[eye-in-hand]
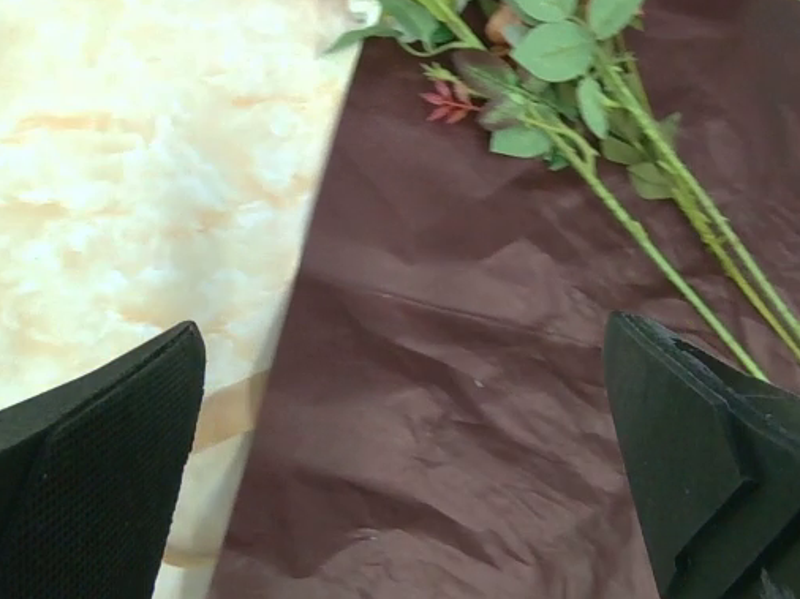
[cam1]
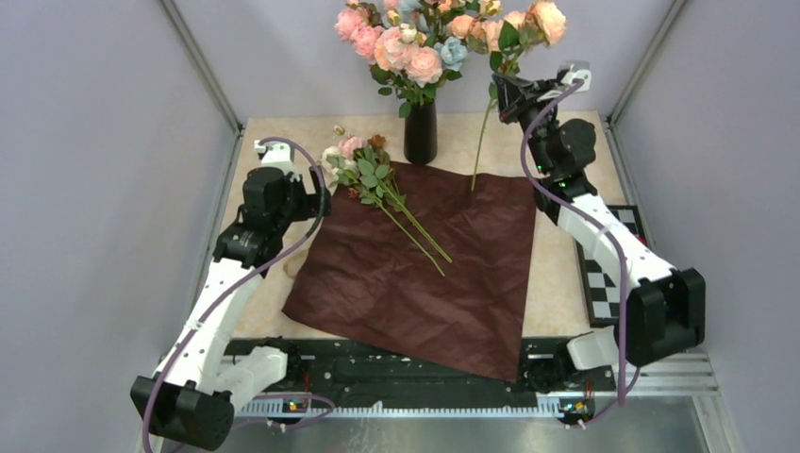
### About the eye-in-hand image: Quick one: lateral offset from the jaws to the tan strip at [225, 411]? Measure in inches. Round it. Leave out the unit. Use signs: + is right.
-4

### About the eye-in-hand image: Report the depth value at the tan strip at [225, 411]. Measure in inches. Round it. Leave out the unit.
14

